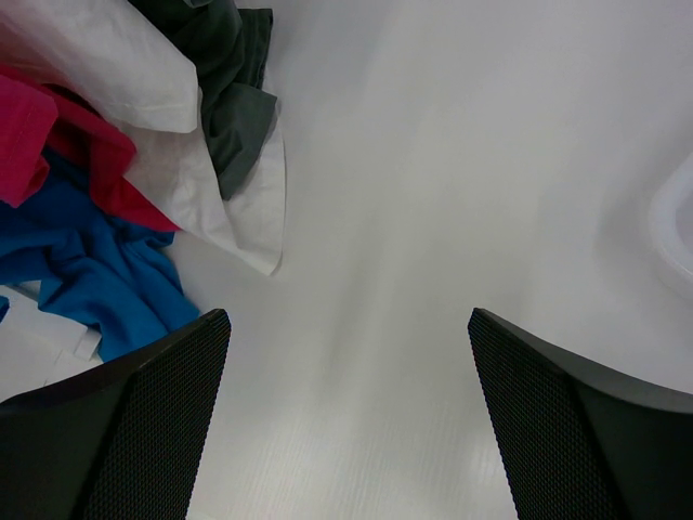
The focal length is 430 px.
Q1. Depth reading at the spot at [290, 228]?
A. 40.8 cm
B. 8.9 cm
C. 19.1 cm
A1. A

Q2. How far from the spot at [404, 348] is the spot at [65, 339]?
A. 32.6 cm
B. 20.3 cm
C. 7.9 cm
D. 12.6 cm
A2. A

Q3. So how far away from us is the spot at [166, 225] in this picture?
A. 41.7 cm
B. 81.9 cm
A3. A

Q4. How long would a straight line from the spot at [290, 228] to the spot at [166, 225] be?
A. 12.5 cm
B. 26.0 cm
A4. A

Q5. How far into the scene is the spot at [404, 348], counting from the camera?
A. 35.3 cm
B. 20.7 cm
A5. A

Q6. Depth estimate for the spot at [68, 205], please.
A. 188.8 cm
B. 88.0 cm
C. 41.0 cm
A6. C

